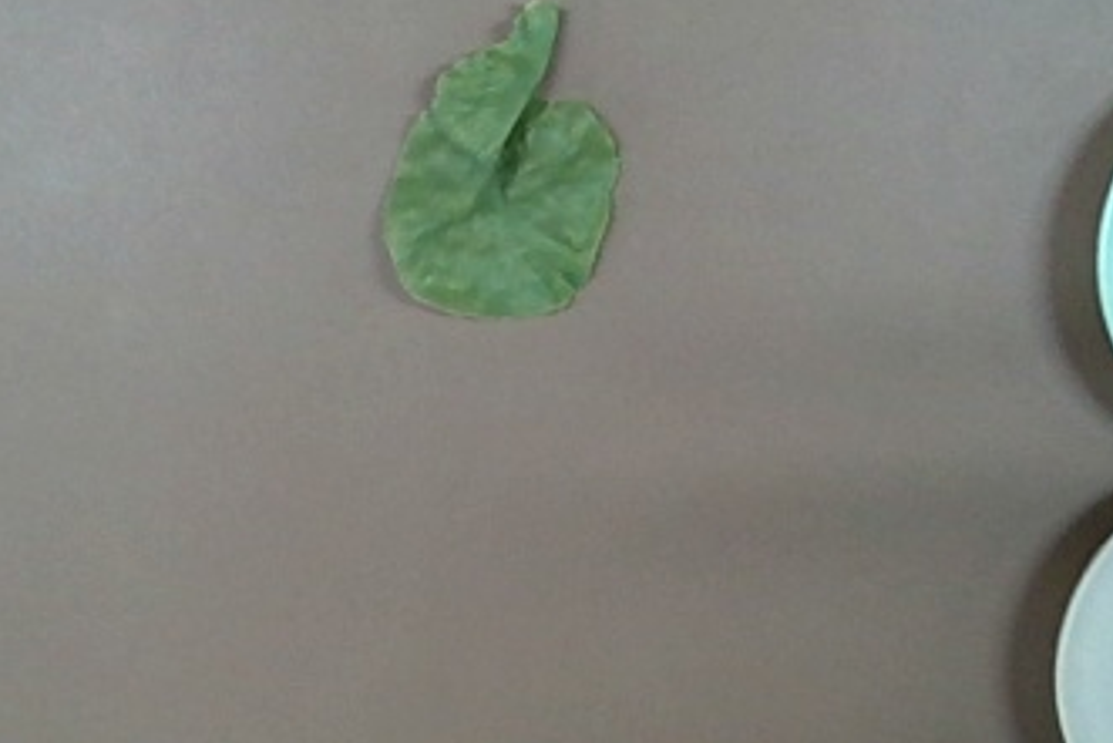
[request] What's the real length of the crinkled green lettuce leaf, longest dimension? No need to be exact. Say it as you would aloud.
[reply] one hundred forty-three millimetres
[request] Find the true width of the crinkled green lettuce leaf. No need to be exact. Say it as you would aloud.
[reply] ninety-seven millimetres
